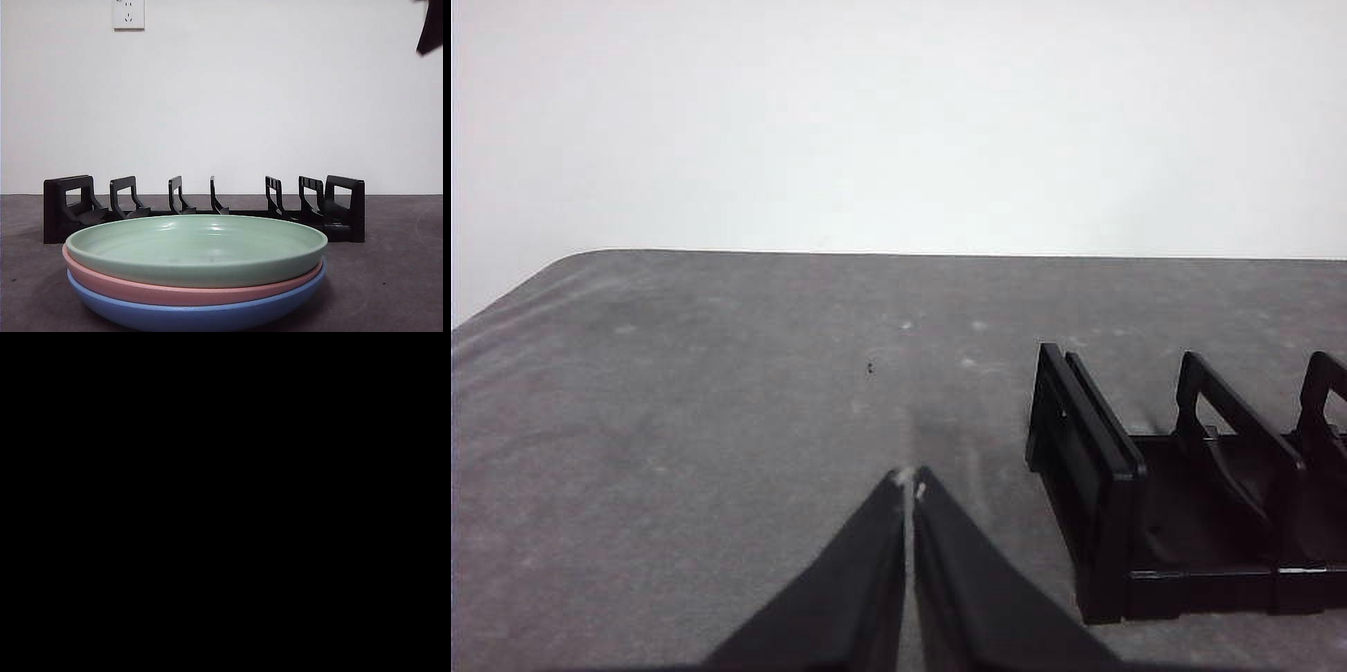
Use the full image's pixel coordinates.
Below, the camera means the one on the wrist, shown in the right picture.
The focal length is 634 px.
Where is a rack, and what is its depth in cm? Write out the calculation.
Pixel: (1179, 490)
Opposite edges: (1186, 353), (1186, 612)
Apparent size = 612 - 353 = 259 px
Actual size: about 13.5 cm
Distance = focal length * actual size / apparent size = 634 * 13.5 / 259 = 33.0 cm
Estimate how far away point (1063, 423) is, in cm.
31.6
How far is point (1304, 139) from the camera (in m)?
0.698
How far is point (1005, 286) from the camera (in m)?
0.651
